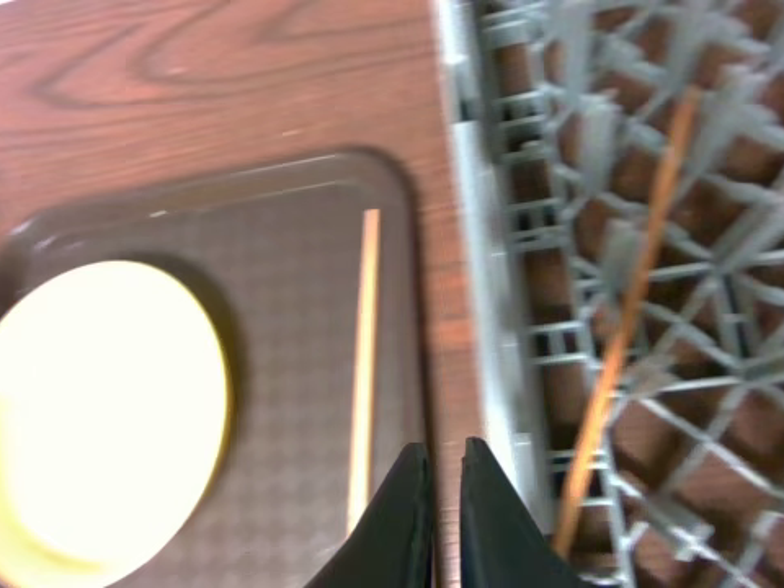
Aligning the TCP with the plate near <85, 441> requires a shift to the left.
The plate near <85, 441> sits 12.5 inches from the camera.
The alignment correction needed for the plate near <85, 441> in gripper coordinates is 8.4 inches left and 5.7 inches down.
